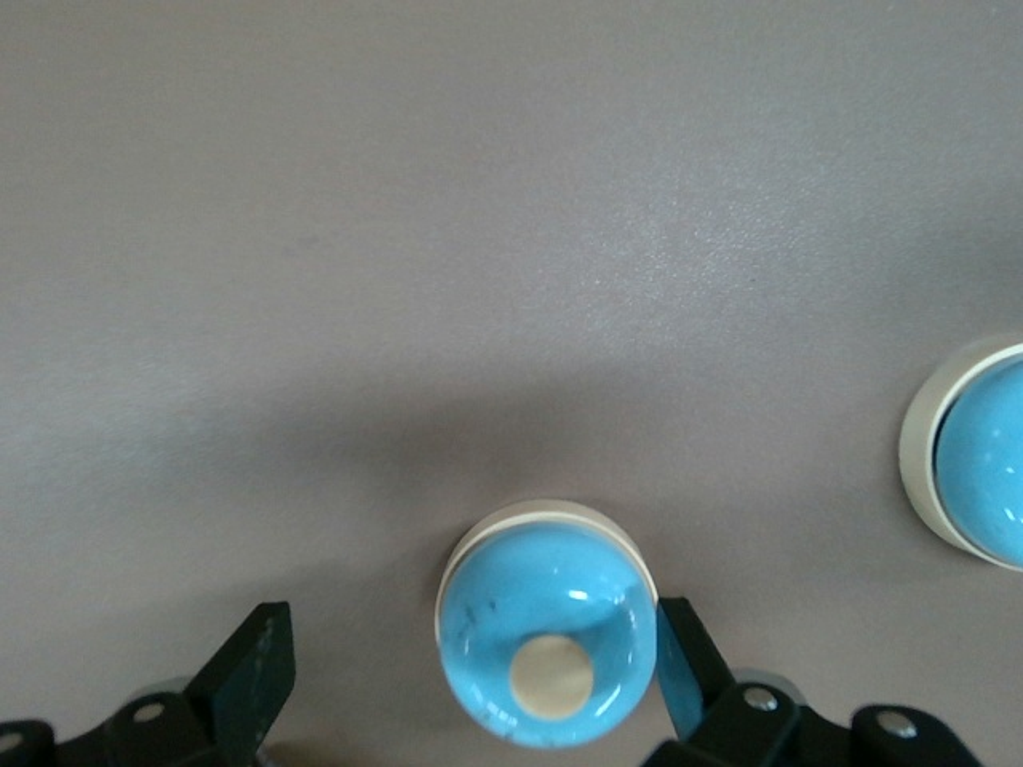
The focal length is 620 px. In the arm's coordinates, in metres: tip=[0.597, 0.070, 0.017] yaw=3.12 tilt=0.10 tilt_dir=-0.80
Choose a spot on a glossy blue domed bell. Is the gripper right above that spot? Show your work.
Glossy blue domed bell: pixel (547, 643)
Going straight down, the gripper lands at: (474, 611)
Offset right in the picture ≈ 0.019 m
Offset up in the picture ≈ -0.001 m
Picture right, in the arm's axes = (cos(yaw), sin(yaw)) = (cos(3.12), sin(3.12)) = (-1.000, 0.022)
Picture up, in the arm's axes = (-sin(yaw), cos(yaw)) = (-0.022, -1.000)
Move = offset right × picture right + offset up × picture up = 0.019 × (-1.000, 0.022) + (-0.001) × (-0.022, -1.000) = (-0.019, 0.001) m
New position = tip + move = (0.597, 0.070) + (-0.019, 0.001) = (0.578, 0.071) m
Length of the move = √((-0.019)² + 0.001²) = 0.019 m
Lined up (within 0.02 m)? 0.019 < 0.02, so yes
